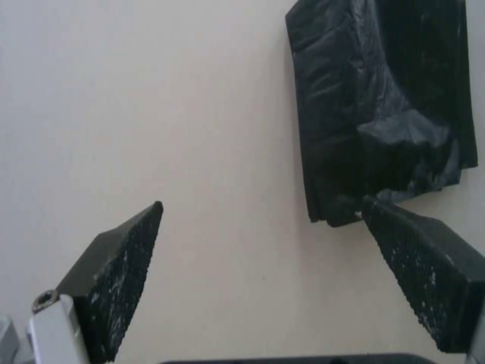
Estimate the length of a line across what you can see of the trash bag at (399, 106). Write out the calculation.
Physical span ≈ 29.4 cm
Opposite edges: (298, 114), (470, 101)
Span in the image = √((470 − 298)² + (114 − 101)²) = 172 px
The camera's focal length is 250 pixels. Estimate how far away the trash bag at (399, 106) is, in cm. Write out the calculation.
Depth = focal length × physical span ÷ span in the image = 250 × 29.4 ÷ 172 = 42.7 cm
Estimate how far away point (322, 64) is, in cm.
40.3
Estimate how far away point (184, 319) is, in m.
0.536
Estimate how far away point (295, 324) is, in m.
0.519
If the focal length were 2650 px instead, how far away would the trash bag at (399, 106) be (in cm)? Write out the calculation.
Depth = focal length × physical span ÷ span in the image = 2650 × 29.4 ÷ 172 = 453.0 cm
